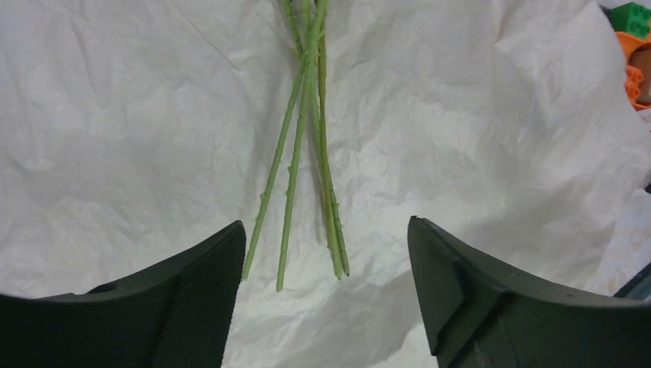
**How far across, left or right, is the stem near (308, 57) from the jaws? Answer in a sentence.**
The off-center distance of the stem near (308, 57) from the gripper centerline is 17 mm to the left.

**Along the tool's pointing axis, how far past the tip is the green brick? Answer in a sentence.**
In the gripper's forward direction, the gap from the tips to the green brick measures 263 mm.

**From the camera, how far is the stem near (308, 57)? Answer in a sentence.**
The distance between the lens and the stem near (308, 57) is 240 mm.

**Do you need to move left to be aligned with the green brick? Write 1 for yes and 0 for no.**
0

